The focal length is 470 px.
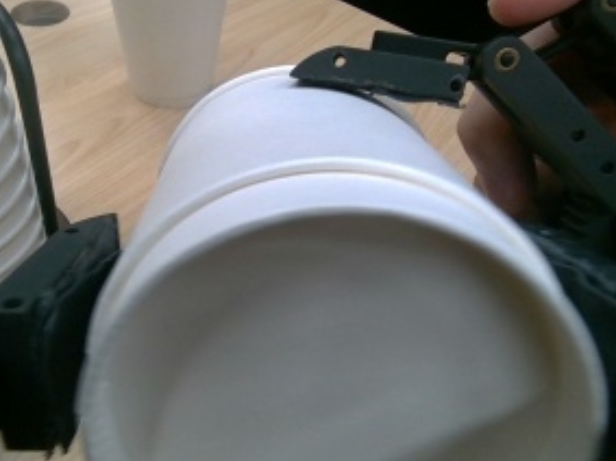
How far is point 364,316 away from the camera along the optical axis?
68 mm

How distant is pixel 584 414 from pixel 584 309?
0.051ft

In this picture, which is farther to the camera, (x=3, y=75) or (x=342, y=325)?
(x=3, y=75)

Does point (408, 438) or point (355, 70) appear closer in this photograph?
point (408, 438)

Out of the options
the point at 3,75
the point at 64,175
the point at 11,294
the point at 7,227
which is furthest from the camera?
the point at 64,175

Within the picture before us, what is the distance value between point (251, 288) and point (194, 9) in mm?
268

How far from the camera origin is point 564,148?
4.31 inches

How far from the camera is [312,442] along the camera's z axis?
0.240 ft

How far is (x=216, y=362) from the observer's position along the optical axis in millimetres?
68

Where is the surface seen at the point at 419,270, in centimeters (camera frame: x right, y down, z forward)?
(1.5, 0.6, 6.7)

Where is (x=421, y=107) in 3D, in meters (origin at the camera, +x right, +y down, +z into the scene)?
(0.091, -0.100, 0.398)

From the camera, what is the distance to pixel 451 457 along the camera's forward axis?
2.99 inches

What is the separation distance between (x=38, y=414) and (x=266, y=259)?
0.041 m

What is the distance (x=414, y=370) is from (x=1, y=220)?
168mm

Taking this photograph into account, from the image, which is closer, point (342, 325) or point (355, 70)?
point (342, 325)

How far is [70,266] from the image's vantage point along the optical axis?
0.248ft

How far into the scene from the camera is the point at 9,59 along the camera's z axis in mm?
149

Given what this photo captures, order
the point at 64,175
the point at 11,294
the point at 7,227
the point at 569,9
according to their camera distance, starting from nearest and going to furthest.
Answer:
the point at 11,294 → the point at 569,9 → the point at 7,227 → the point at 64,175

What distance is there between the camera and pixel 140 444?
0.230 feet

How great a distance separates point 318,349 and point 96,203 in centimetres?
23.8

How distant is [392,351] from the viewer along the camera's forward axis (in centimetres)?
7.0

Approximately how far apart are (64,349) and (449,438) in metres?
0.061

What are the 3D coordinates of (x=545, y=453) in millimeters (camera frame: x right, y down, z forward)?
(36, 34, 76)
